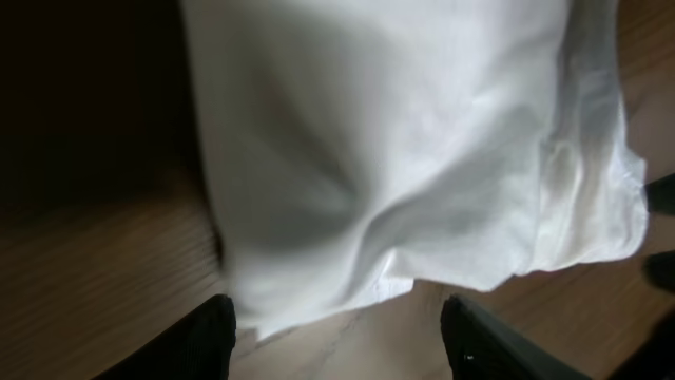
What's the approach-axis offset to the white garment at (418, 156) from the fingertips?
Roughly 5.3 cm ahead of the tips.
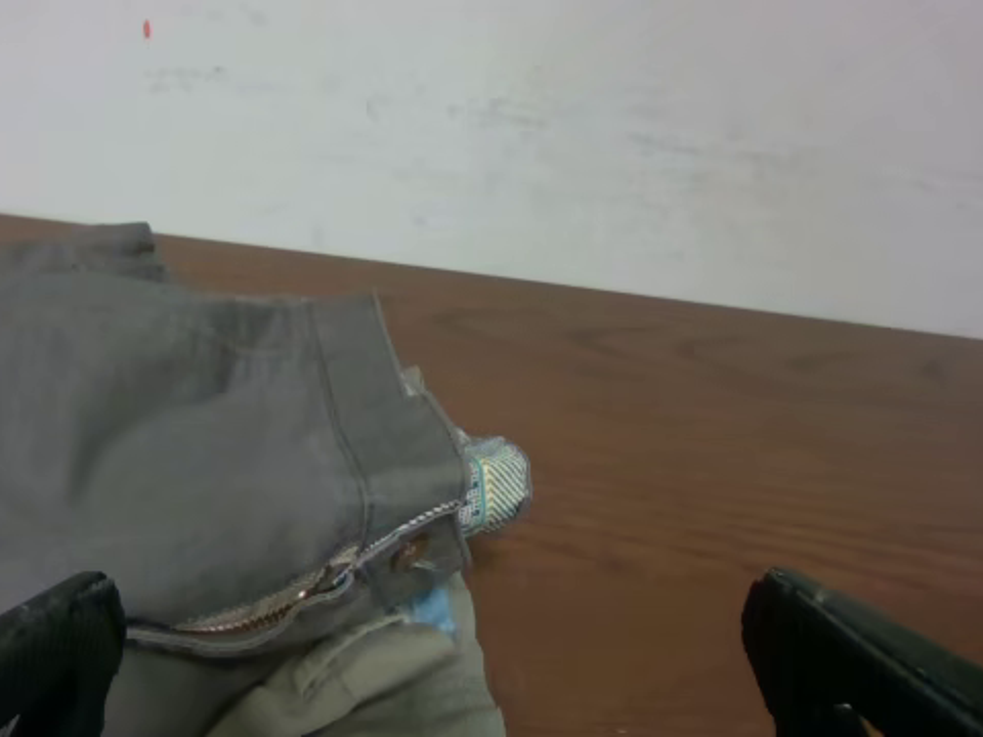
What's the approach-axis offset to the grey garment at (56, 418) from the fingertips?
Roughly 16.1 cm ahead of the tips.
